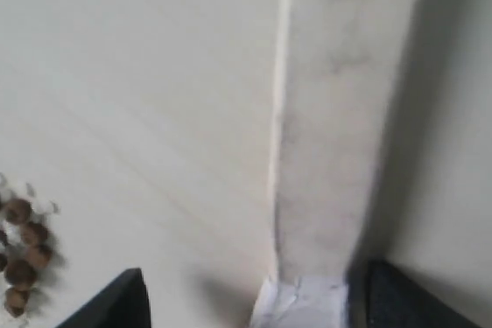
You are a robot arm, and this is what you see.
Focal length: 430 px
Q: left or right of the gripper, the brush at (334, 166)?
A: right
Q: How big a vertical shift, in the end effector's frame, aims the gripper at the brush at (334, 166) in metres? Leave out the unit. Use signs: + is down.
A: -0.040
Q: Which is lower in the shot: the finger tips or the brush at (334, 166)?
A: the finger tips
